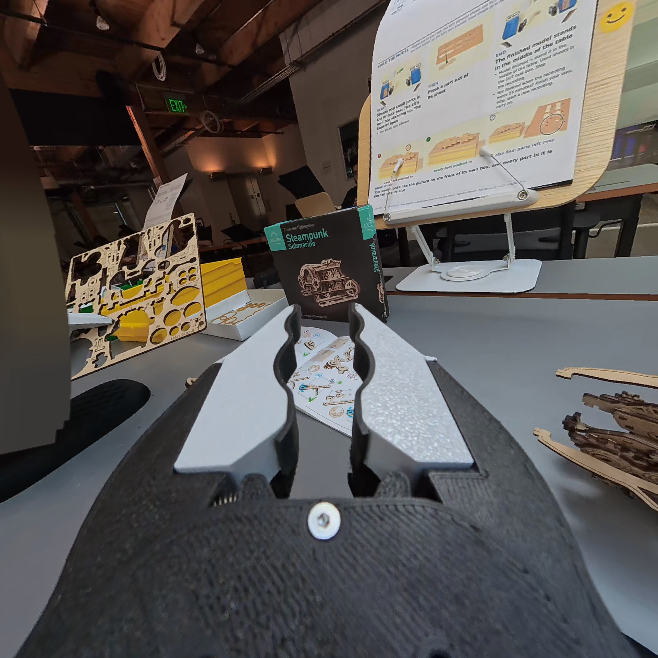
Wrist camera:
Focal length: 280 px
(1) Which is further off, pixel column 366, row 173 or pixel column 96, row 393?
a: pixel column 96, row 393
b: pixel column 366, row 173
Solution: b
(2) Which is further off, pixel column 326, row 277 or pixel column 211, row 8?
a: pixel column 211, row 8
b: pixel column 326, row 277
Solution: a
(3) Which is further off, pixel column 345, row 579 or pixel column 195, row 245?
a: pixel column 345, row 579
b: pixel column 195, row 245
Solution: b
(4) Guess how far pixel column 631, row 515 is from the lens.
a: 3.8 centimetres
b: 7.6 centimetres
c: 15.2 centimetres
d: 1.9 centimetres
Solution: c
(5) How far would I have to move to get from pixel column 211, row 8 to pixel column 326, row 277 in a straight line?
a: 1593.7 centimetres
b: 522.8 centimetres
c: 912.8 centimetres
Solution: b
